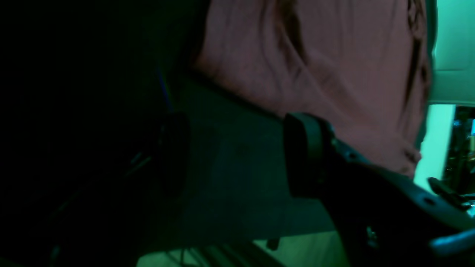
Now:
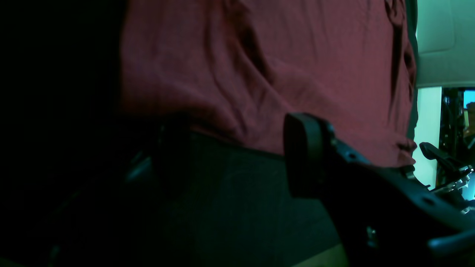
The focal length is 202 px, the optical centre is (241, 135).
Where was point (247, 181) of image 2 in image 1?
[274, 147]
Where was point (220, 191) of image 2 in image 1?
[253, 148]
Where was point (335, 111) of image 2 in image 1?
[351, 104]
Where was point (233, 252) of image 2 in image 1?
[256, 203]
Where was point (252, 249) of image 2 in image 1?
[271, 206]
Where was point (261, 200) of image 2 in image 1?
[283, 166]
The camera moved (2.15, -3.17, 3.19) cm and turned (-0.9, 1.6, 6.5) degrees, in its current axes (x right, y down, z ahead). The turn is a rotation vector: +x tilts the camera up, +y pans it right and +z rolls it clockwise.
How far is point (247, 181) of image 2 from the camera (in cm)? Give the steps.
Match in image 1: (274, 147)
Lens distortion: small
Without the rotation = (274, 147) rotated by (0.9, -1.6, -6.5) degrees = (269, 140)
Disparity in y = 140 - 181 = -41 px
Pixels from centre = 140 - 135 = 5 px
Depth = (focal length * move down - pixels from centre * move ahead) / disparity = (202 * (-3.17) - 5 * 3.19) / (-41) = (-640.34 - 15.95) / (-41) = -656.29 / (-41) = 16.0 cm
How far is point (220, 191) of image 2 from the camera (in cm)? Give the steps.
Match in image 1: (253, 148)
Lens distortion: small
Without the rotation = (253, 148) rotated by (0.9, -1.6, -6.5) degrees = (249, 144)
Disparity in y = 144 - 191 = -47 px
Pixels from centre = 144 - 135 = 9 px
Depth = (focal length * move down - pixels from centre * move ahead) / disparity = (202 * (-3.17) - 9 * 3.19) / (-47) = (-640.34 - 28.71) / (-47) = -669.05 / (-47) = 14.2 cm
